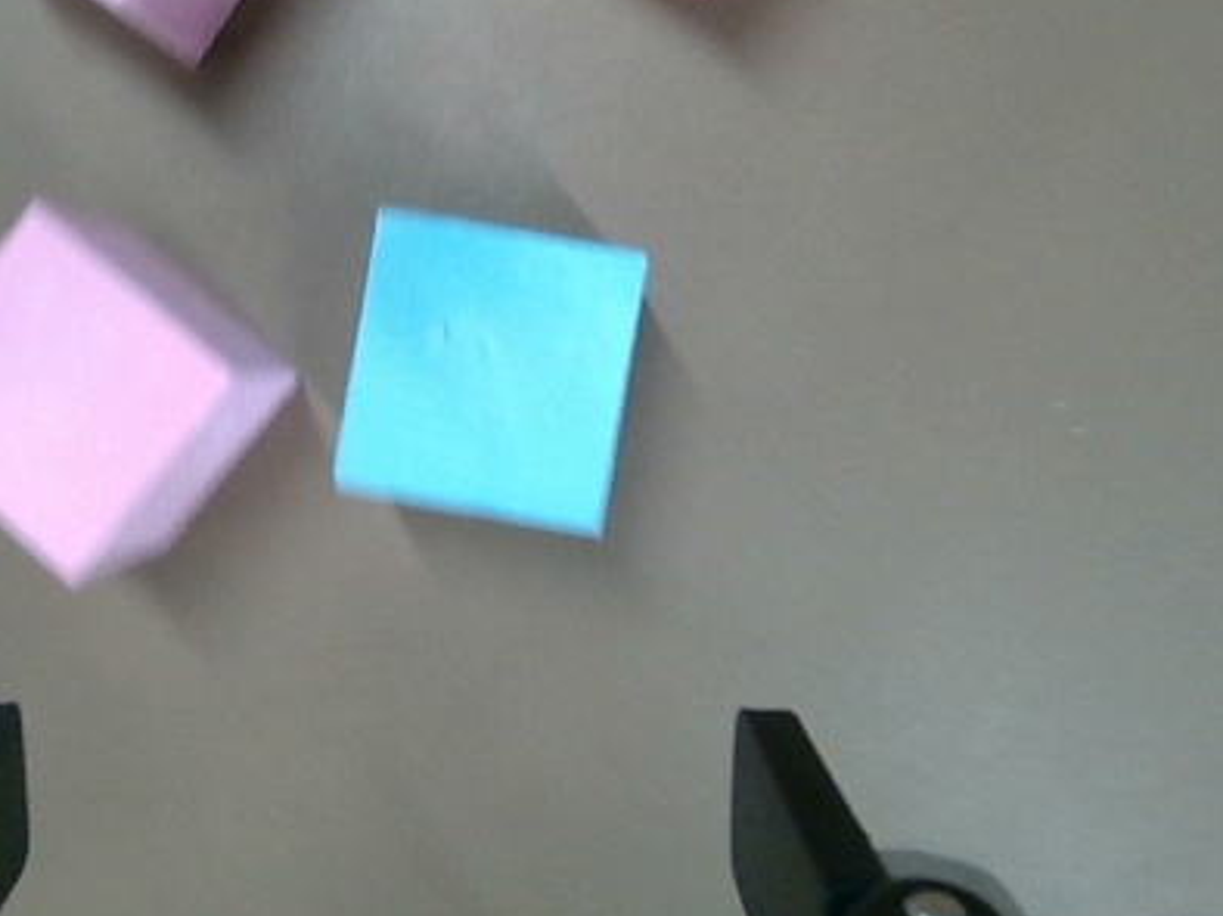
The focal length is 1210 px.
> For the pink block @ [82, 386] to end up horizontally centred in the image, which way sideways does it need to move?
right
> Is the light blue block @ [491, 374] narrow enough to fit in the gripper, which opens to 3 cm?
nope
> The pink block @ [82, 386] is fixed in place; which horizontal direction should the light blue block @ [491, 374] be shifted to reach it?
left
